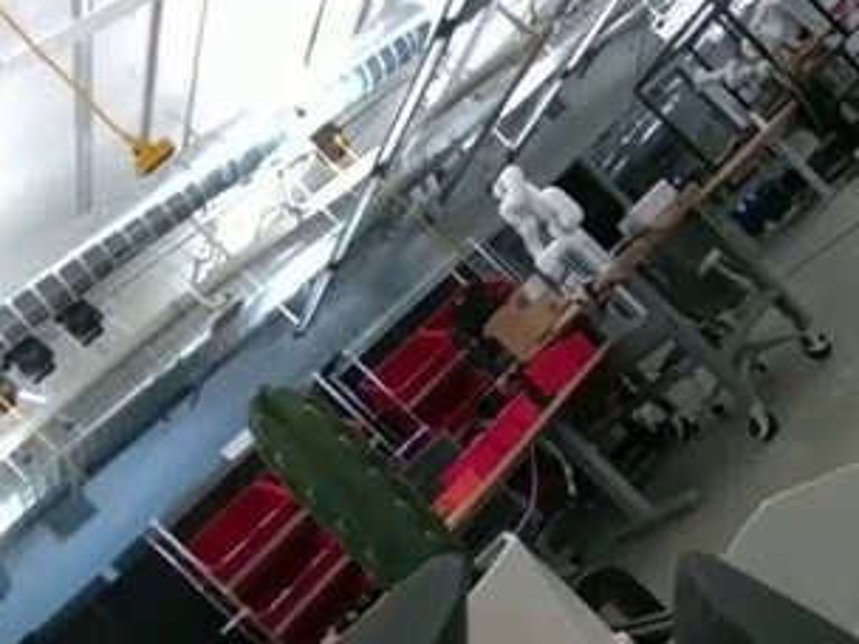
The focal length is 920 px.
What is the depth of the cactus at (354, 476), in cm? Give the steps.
Actual span: about 6.4 cm
Edge pixels: (312, 516), (378, 454)
Span in pixels = sqrt((378 - 312)^2 + (516 - 454)^2) = 91 px
Distance = focal length * actual span / span in pixels = 920 * 6.4 / 91 = 64.7 cm
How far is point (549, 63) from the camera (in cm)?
490.9
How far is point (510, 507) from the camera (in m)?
4.15
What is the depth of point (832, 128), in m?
6.00
